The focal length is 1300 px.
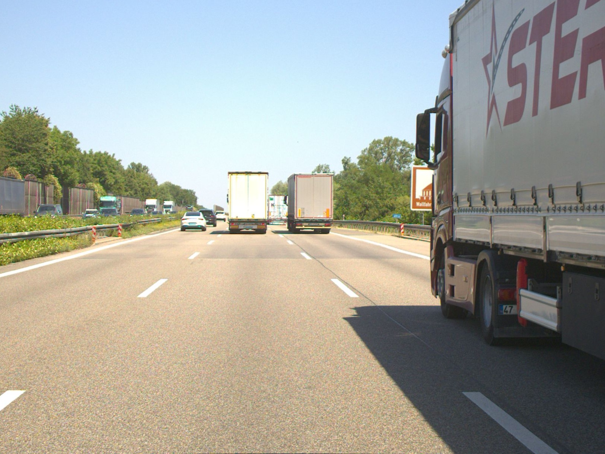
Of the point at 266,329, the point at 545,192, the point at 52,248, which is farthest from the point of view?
the point at 52,248

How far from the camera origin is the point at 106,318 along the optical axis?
17880 millimetres

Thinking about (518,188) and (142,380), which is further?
(518,188)

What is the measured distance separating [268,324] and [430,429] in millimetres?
8090

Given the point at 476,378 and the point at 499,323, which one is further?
the point at 499,323

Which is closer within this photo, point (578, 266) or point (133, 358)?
point (578, 266)

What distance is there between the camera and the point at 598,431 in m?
9.01

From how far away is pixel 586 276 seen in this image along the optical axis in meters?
11.9

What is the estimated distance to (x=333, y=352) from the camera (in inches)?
550

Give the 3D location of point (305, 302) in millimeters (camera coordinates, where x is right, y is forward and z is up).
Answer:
(55, 21040, -1218)

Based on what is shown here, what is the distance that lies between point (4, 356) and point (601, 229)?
21.2 feet

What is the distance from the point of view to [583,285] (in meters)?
11.9

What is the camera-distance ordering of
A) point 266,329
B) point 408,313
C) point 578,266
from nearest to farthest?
1. point 578,266
2. point 266,329
3. point 408,313

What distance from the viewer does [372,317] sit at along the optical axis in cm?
1841

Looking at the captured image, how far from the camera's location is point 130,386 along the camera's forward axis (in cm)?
1121

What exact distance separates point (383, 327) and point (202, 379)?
18.7 feet

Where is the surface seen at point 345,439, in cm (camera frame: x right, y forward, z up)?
(28, 867, -141)

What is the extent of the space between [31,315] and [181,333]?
3478 mm

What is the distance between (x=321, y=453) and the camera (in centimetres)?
814

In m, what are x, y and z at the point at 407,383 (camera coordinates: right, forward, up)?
(0.93, 11.46, -1.37)

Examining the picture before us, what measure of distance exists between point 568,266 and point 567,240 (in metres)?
0.76

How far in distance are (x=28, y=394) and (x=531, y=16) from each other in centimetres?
585

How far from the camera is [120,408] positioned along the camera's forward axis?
9.93 metres
